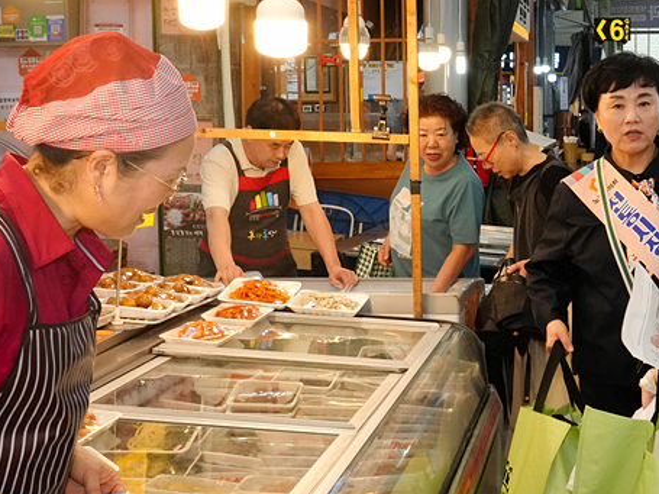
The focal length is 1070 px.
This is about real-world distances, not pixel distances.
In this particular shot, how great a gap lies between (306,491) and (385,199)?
7.98 m

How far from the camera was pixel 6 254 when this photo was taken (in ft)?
5.73

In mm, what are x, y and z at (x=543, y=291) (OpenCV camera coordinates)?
(750, 157, 3686)

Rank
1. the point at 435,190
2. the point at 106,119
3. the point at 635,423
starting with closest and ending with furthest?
the point at 106,119, the point at 635,423, the point at 435,190

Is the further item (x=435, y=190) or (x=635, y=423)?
(x=435, y=190)

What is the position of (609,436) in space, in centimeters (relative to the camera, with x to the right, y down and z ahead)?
(58, 40, 218)

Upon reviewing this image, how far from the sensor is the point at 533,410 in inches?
97.6

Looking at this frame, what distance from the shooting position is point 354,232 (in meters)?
9.89

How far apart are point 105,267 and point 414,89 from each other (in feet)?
8.11

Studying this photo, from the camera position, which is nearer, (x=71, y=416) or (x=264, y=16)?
(x=71, y=416)

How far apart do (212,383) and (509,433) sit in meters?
2.11

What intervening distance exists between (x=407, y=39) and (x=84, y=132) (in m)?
2.67

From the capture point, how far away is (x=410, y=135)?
4.25m

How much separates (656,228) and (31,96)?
2.13 m

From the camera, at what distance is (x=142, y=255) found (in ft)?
33.7

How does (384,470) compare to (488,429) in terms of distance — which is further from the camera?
(488,429)

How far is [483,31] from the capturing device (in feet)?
32.9

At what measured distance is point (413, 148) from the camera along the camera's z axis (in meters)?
4.29

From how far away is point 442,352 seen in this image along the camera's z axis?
387 centimetres

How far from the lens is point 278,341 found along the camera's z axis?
3.94m

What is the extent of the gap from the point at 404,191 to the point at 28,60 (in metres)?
5.96

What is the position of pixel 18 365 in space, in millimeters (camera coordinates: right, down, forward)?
(-503, 195, 1838)

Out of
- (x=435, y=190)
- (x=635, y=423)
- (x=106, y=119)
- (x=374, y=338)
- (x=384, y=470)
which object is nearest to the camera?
(x=106, y=119)
